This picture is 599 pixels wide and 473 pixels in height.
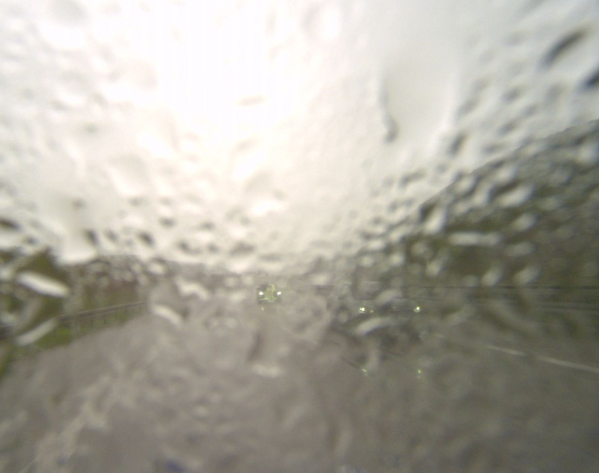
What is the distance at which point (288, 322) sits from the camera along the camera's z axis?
62.6ft

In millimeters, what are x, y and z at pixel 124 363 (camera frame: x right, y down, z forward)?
(-3865, 2764, 9059)

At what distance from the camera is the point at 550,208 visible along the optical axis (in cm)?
8698

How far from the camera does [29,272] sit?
25.6 m

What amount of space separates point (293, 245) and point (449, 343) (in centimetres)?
1097

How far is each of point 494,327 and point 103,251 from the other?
1473 inches

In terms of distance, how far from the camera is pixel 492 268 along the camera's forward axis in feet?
219

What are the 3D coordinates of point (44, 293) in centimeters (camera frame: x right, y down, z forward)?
(-1449, 313, 2301)

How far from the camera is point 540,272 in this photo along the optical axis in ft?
185

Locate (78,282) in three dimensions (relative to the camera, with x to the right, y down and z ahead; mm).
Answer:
(-16932, 3400, 31511)

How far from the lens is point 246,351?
35.6 ft

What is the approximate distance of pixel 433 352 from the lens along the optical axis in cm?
1085

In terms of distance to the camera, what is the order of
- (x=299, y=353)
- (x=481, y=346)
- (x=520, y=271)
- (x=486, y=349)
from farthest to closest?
1. (x=520, y=271)
2. (x=481, y=346)
3. (x=486, y=349)
4. (x=299, y=353)

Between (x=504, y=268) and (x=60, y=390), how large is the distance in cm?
6481

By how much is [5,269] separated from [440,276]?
6975cm

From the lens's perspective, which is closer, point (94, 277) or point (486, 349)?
point (486, 349)

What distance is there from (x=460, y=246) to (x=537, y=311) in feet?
233

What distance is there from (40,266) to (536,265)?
55.5 meters

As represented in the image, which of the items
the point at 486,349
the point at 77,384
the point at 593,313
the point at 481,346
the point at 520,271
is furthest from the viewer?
the point at 520,271

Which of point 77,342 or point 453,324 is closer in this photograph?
point 77,342

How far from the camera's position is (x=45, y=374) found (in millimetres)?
7750

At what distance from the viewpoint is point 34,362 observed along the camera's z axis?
907 cm

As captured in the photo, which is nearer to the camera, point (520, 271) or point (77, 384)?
point (77, 384)
